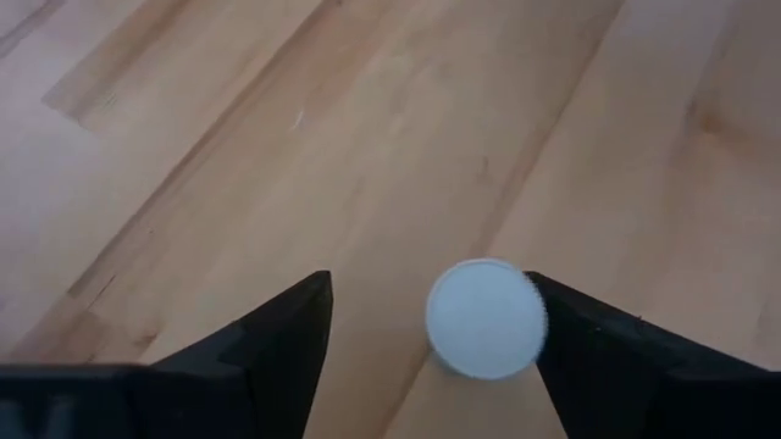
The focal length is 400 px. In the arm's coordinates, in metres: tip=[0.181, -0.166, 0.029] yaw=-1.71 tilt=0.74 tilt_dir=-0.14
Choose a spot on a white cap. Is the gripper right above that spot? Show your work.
White cap: at (485, 320)
Spot straight below the gripper: (429, 292)
Offset right in the image ≈ 0.012 m
Offset up in the image ≈ -0.009 m
Image right, in the arm's axes = (cos(yaw), sin(yaw)) = (cos(-1.71), sin(-1.71)) = (-0.139, -0.990)
Image up, in the arm's axes = (-sin(yaw), cos(yaw)) = (0.990, -0.139)
Move = offset right · image right + offset up · image up = 0.012 · (-0.139, -0.990) + (-0.009) · (0.990, -0.139) = (-0.011, -0.011) m
Target = tip + move = (0.181, -0.166) + (-0.011, -0.011) = (0.170, -0.177) m
Distance to move = √((-0.011)² + (-0.011)²) = 0.016 m
Lined up (within 0.02 m)? 0.016 < 0.02, so yes
